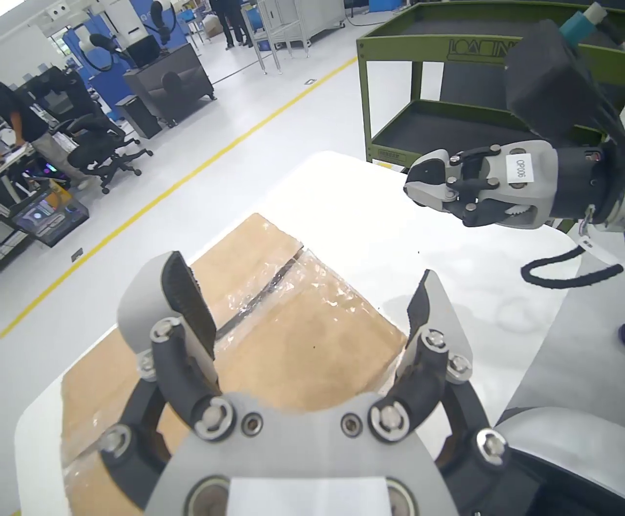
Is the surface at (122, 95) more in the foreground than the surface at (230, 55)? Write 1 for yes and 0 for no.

1

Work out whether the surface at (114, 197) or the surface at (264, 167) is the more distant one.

surface at (114, 197)

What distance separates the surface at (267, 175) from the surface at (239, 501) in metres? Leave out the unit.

1.84

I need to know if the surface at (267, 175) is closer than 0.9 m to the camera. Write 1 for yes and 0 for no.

0

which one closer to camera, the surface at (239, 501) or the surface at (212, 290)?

surface at (239, 501)

